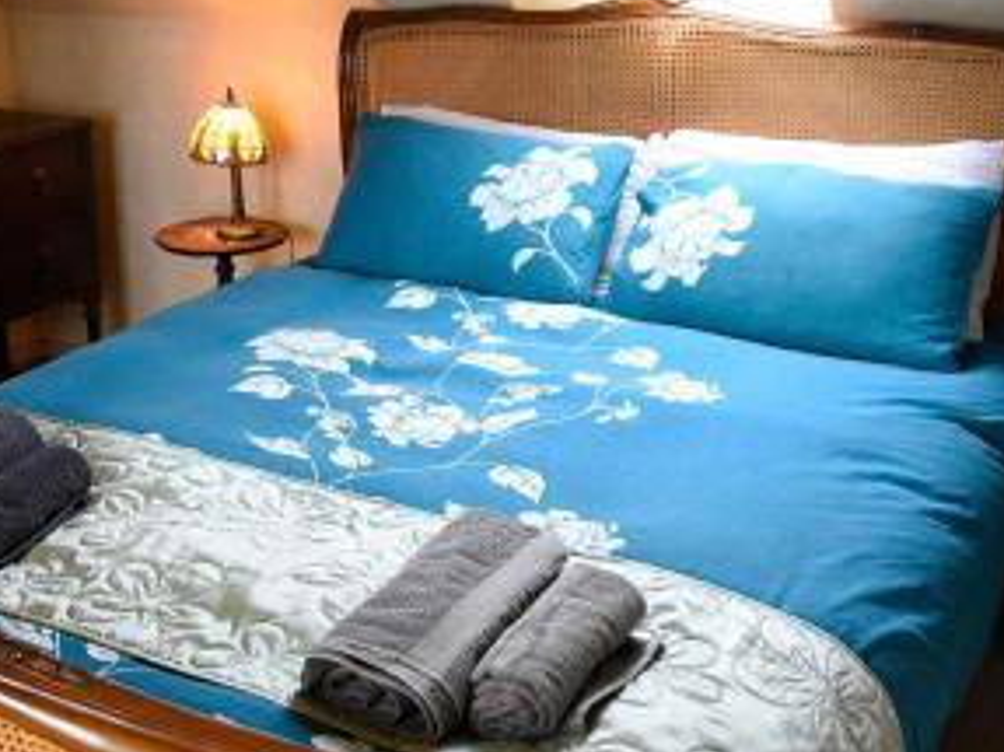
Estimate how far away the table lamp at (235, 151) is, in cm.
343.0
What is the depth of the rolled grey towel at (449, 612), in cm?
149.1
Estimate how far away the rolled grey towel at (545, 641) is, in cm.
146.4
